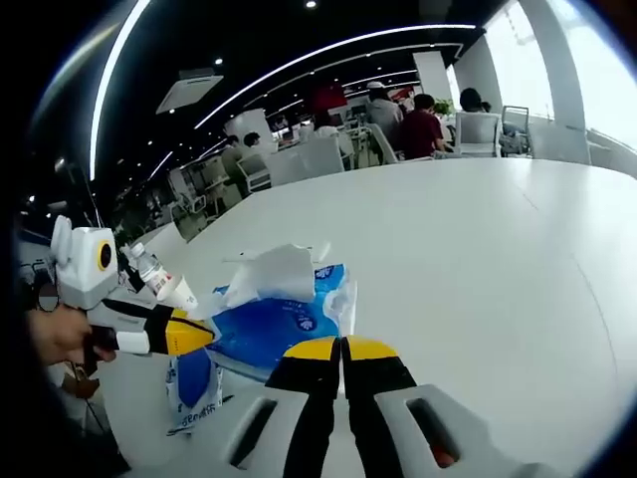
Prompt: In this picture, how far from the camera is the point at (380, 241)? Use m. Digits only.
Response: 0.391

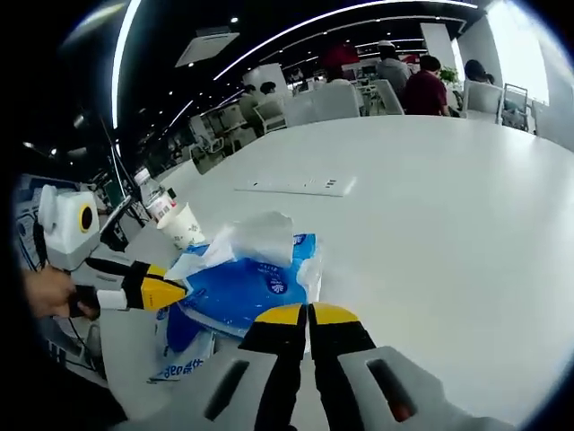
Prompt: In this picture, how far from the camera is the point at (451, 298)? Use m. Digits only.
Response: 0.127

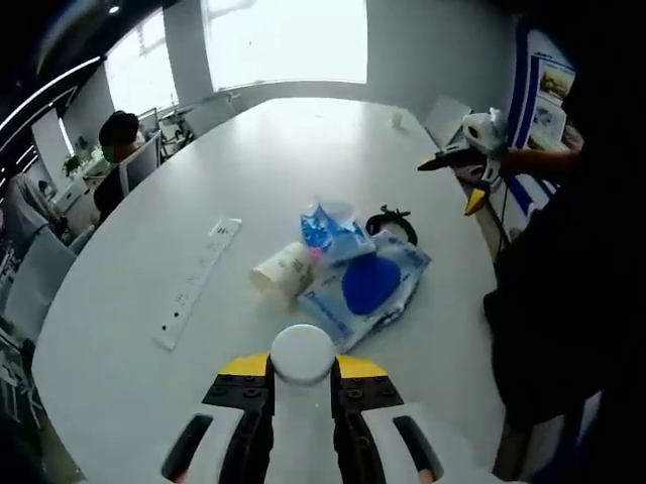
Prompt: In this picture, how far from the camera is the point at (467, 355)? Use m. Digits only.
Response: 0.255

